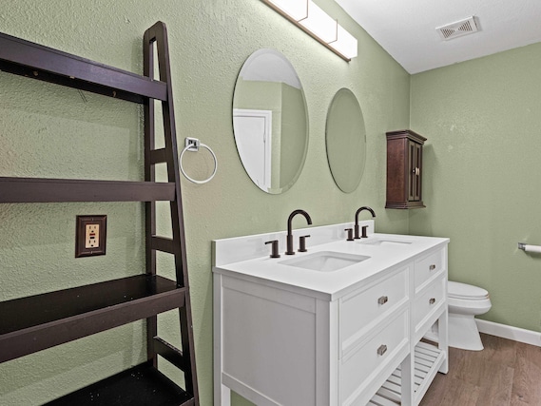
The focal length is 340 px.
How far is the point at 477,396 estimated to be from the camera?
6.32ft

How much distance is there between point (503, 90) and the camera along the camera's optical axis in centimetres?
276

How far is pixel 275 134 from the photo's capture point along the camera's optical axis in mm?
1710

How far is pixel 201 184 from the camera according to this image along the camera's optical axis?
1343 mm

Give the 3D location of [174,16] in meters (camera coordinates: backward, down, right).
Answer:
(-1.25, -0.69, -0.35)

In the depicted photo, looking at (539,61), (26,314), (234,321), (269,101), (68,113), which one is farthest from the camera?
(539,61)

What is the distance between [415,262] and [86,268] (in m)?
1.41

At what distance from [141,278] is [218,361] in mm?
510

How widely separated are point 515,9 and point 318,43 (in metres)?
1.40

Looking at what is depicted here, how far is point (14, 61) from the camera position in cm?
73

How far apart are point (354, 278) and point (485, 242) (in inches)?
91.9

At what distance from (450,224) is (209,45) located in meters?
2.68

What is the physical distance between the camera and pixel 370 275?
1195 millimetres

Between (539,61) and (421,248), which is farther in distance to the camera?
(539,61)

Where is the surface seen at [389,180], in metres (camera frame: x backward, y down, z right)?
(-2.79, -0.19, 1.00)

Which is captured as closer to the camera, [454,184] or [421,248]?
[421,248]

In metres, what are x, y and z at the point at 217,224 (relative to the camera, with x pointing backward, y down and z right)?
(-1.41, 0.09, -0.22)

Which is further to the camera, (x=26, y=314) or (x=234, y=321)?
(x=234, y=321)

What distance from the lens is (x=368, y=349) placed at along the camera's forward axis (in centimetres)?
122

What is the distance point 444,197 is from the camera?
308 centimetres

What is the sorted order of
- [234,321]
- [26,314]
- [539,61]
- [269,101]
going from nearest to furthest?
[26,314], [234,321], [269,101], [539,61]

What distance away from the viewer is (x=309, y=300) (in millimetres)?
1051

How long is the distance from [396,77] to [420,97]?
1.41ft
